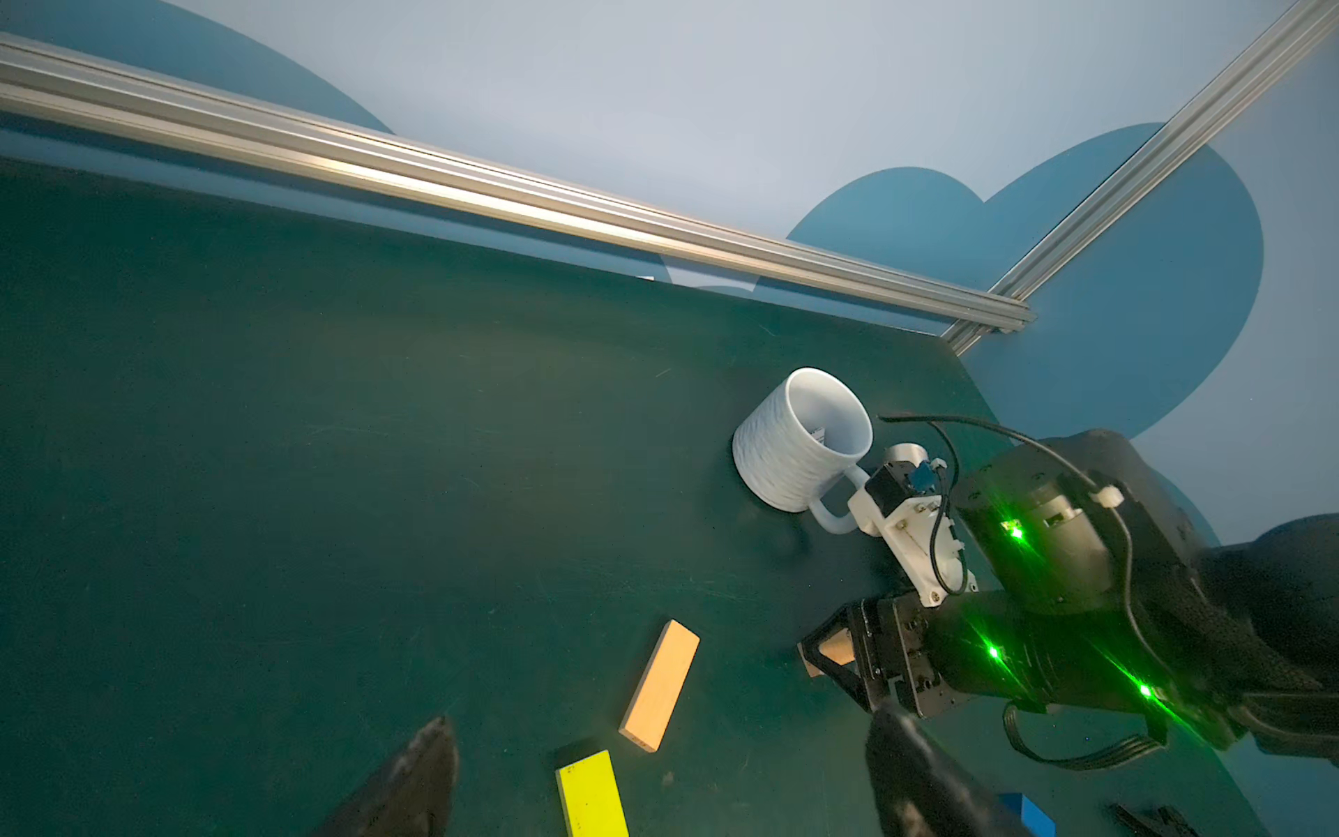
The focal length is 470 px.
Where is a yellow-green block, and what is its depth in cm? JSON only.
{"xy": [593, 809], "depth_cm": 25.7}
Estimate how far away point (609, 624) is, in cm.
32.7
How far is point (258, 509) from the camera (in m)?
0.280
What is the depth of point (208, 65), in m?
0.324
